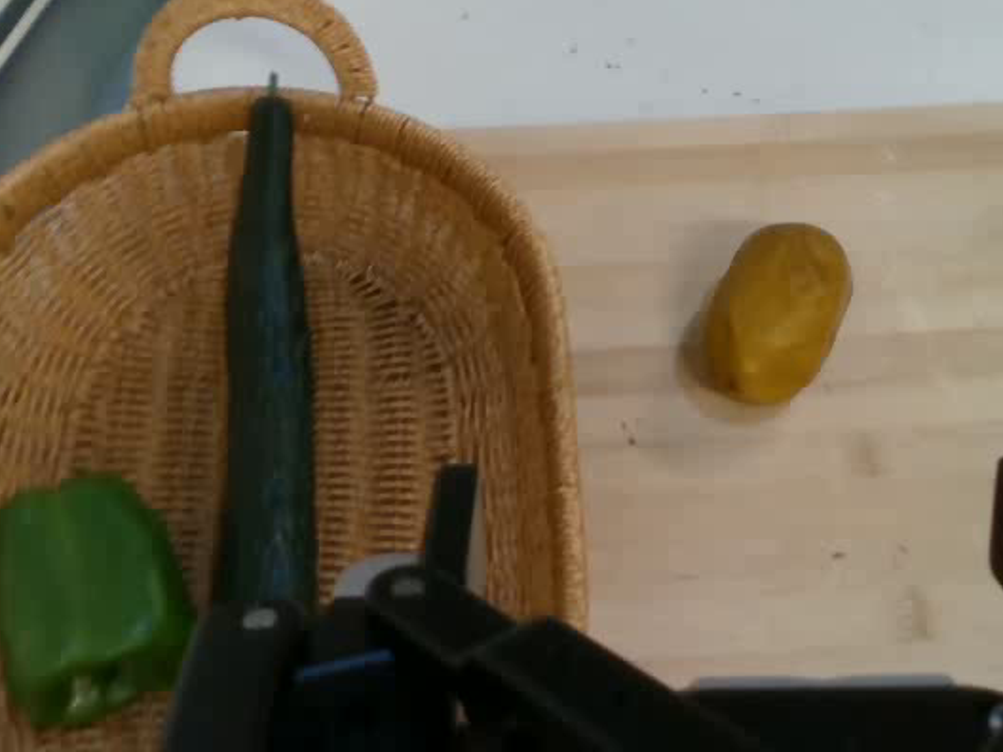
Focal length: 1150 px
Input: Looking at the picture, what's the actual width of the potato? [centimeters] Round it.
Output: 6 cm
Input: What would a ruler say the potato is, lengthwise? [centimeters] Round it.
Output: 9 cm
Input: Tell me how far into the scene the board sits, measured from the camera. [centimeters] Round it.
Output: 52 cm
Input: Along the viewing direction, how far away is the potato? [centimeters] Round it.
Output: 50 cm
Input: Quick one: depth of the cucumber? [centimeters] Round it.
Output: 45 cm
